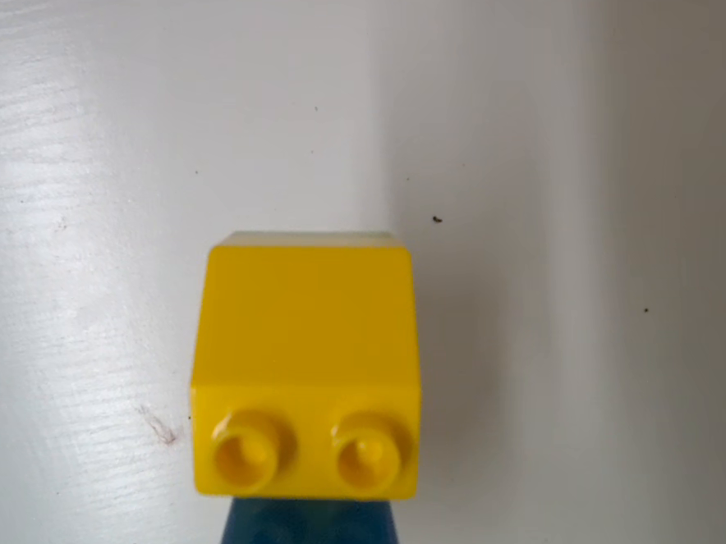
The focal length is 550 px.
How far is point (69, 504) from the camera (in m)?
0.210
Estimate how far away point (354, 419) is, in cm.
8.0
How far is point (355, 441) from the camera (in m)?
0.082
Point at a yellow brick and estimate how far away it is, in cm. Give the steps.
Position in the image: (307, 345)
Edge pixels: (195, 365), (418, 366)
Size in the image = sqrt((418 - 195)^2 + (366 - 365)^2) = 223 px
True size ≈ 3.4 cm
Depth = focal length * true size / size in the image = 550 * 3.4 / 223 = 8.4 cm
